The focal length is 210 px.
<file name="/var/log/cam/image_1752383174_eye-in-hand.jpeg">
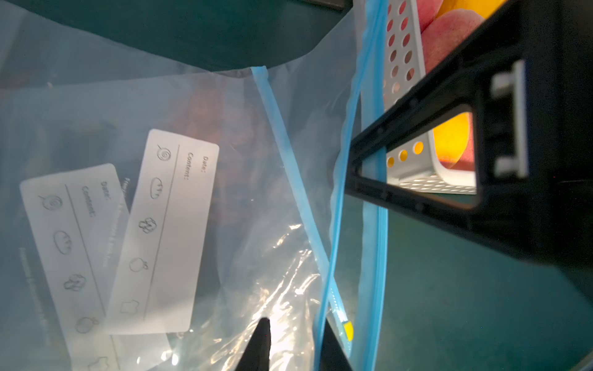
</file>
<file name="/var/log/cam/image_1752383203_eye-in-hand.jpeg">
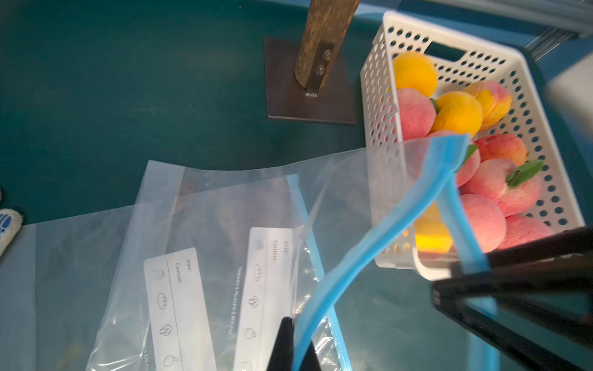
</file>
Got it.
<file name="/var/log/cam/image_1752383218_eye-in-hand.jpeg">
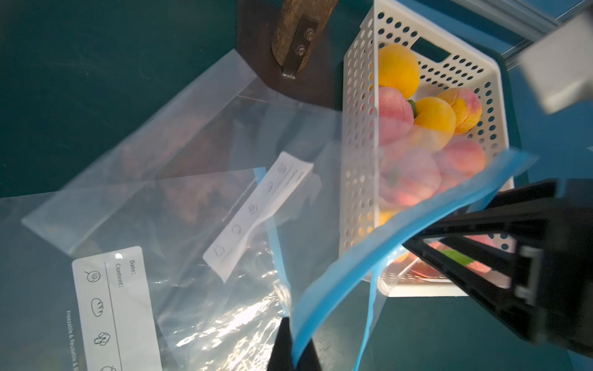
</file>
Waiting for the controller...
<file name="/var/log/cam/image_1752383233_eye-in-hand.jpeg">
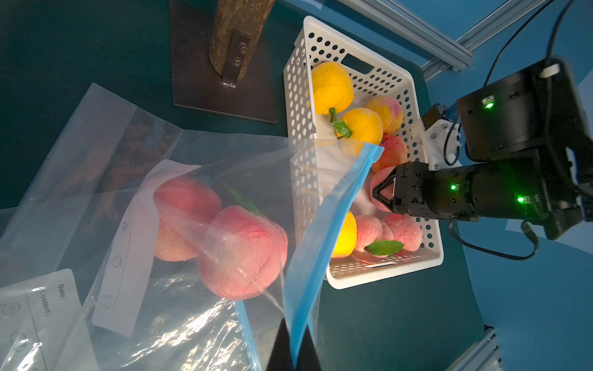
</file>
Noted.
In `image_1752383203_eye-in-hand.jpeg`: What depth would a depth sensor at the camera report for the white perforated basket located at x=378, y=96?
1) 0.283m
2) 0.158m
1
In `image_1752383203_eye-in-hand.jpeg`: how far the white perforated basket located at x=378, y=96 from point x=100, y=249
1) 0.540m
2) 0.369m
2
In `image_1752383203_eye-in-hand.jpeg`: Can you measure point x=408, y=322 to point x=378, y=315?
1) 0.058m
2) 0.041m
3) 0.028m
2
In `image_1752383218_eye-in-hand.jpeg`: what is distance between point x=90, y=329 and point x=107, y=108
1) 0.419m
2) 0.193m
2
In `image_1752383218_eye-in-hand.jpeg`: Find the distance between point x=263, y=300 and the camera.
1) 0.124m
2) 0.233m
2
